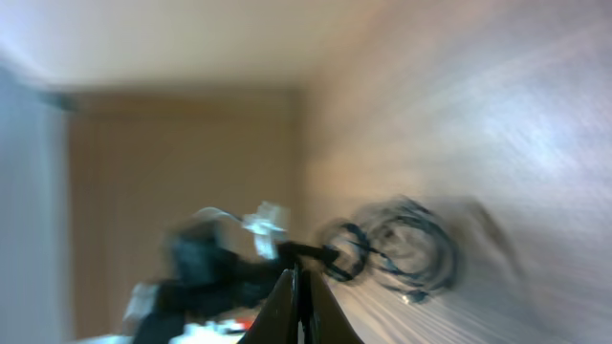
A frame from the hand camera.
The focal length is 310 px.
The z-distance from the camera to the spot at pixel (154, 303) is 35 cm.
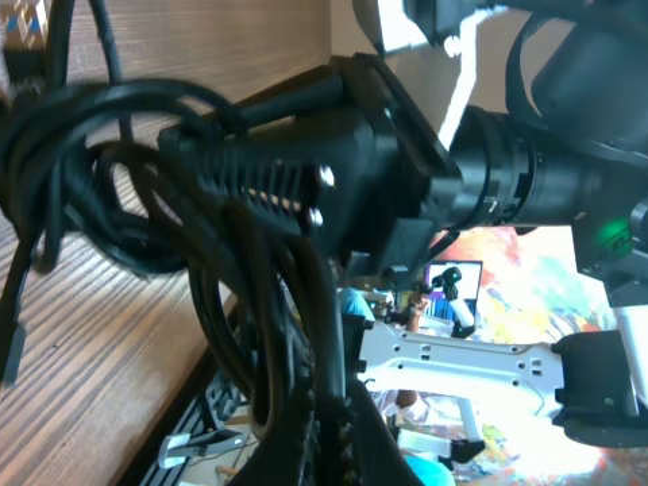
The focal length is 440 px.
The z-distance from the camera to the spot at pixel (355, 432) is 7 cm.
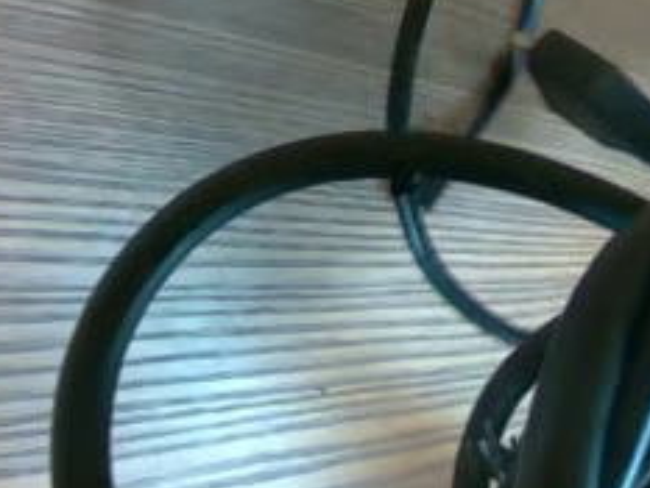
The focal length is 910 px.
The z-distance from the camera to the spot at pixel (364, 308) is 33 cm.
